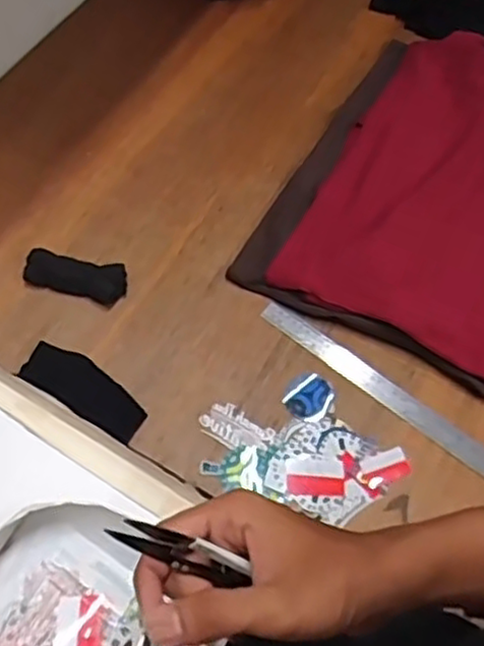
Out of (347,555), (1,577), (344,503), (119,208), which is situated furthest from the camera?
(119,208)

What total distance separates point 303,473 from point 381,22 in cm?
79.2

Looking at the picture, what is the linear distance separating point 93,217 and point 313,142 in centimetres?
33.5

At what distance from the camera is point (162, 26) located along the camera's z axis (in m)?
1.104

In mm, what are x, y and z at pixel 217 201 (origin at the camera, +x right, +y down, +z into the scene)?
(-35, -170, 930)

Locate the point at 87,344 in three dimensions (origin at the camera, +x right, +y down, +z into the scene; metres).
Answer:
(-0.186, 0.023, 0.822)

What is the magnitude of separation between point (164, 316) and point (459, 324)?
0.355 meters

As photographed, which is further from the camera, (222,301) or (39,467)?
(222,301)

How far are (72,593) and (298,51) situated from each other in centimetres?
86.1

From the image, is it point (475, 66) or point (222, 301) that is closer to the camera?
point (222, 301)

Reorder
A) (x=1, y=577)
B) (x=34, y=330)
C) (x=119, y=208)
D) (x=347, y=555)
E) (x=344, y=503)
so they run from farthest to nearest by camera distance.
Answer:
(x=119, y=208) → (x=34, y=330) → (x=344, y=503) → (x=1, y=577) → (x=347, y=555)

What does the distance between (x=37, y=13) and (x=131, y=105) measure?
296 millimetres

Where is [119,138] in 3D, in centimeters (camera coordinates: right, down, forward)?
(-18.4, -27.5, 97.4)

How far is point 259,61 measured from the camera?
1.030m

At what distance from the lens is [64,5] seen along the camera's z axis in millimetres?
1125

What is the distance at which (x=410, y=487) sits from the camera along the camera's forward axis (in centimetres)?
76.9

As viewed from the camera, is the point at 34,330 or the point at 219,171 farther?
the point at 219,171

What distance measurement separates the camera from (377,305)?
0.809 metres

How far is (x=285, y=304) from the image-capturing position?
0.856 metres

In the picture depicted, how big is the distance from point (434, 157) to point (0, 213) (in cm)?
61.4

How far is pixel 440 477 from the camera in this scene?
0.771m

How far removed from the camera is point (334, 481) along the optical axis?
0.764m

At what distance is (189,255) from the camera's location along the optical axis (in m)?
0.897
